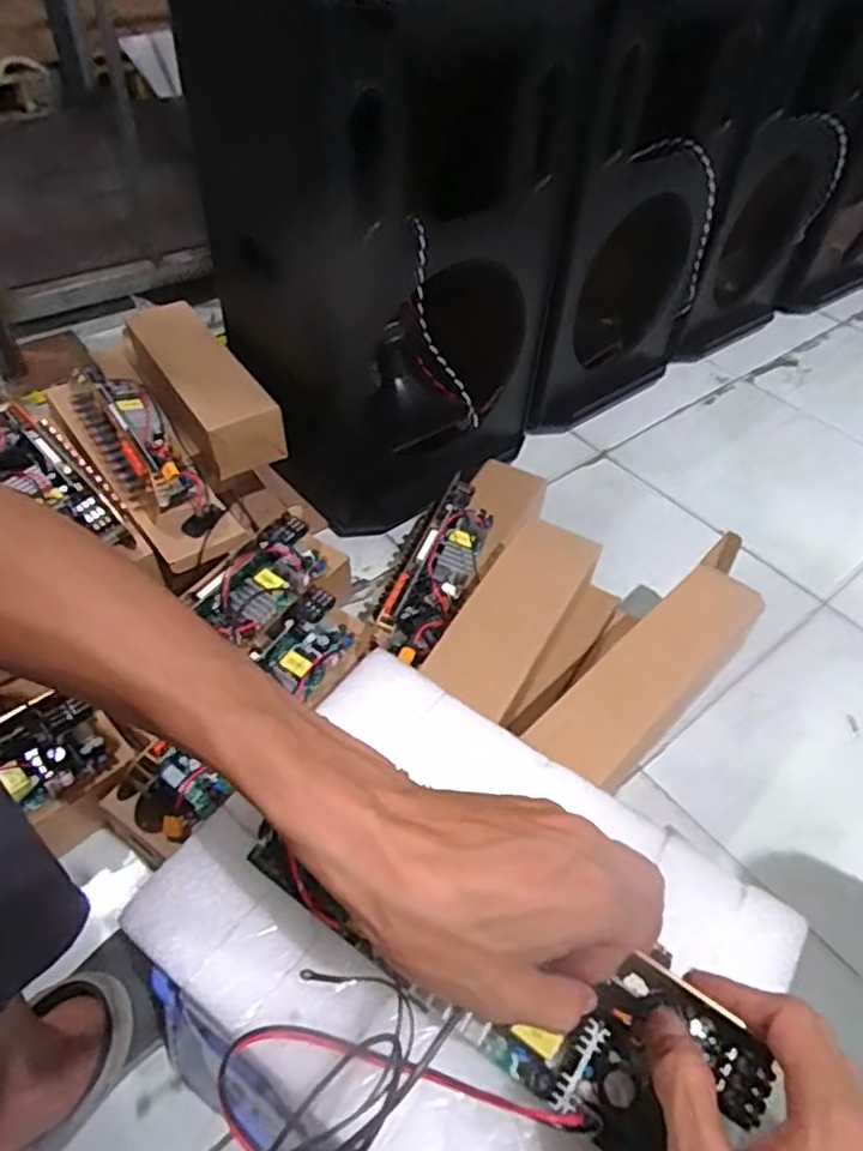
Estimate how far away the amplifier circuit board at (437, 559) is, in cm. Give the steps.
Opposite edges: (474, 488), (376, 645)
Real span ~ 21.8 cm
Span in the image = sqrt((474 - 376)**2 + (645 - 488)**2) = 185 px
Focal length ~ 710 px
Distance = focal length * real span / span in the image = 710 * 21.8 / 185 = 83.7 cm
